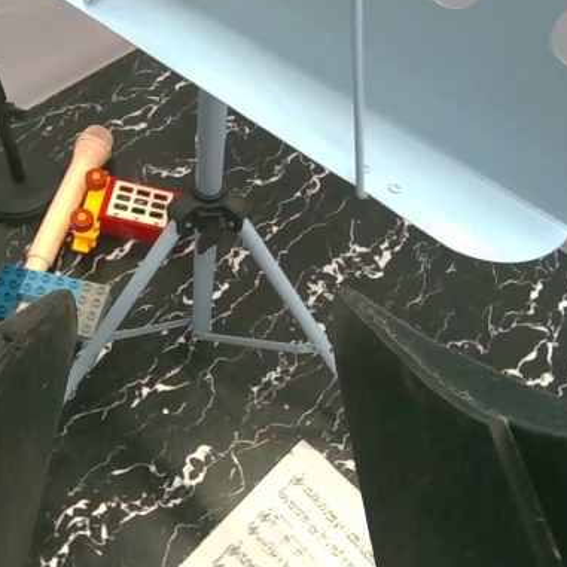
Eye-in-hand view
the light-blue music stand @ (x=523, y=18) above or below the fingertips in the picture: above
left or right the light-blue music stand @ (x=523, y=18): right
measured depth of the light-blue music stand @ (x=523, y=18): 17 centimetres
